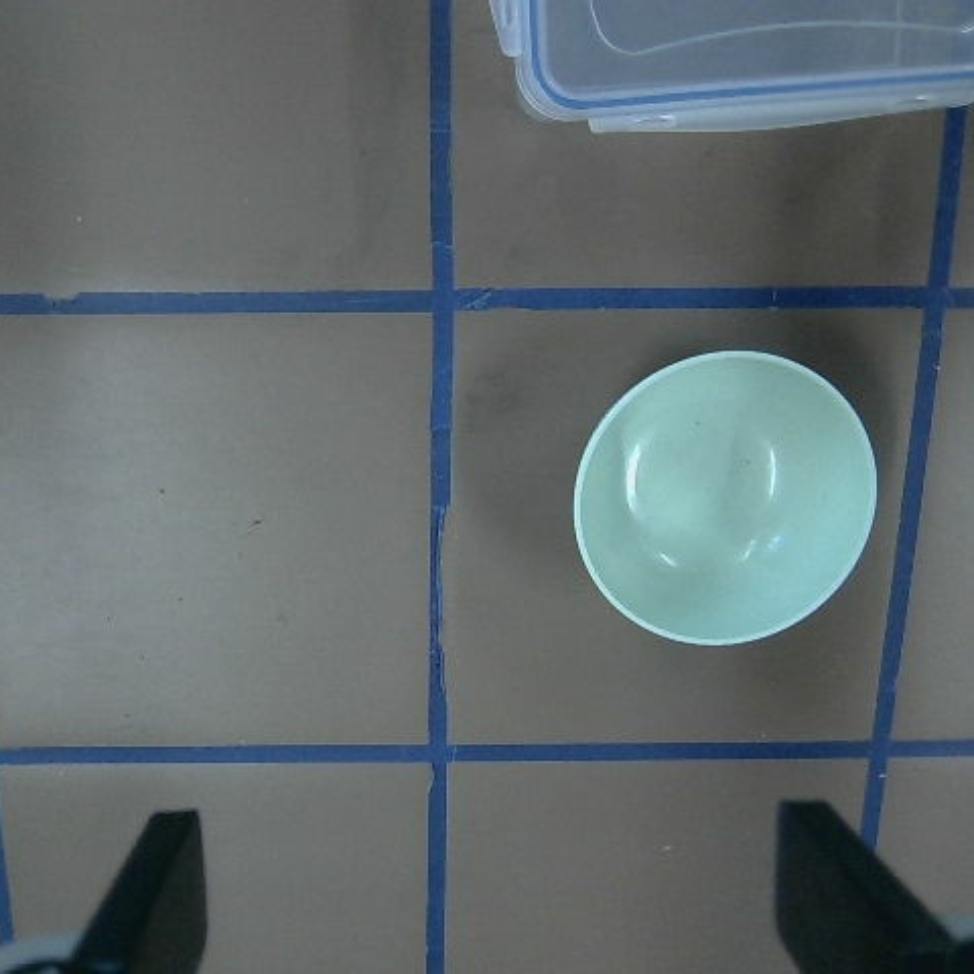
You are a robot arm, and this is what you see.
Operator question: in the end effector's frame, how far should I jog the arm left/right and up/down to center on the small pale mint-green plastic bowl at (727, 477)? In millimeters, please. 141 right / 28 up
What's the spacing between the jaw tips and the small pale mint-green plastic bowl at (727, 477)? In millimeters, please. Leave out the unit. 342
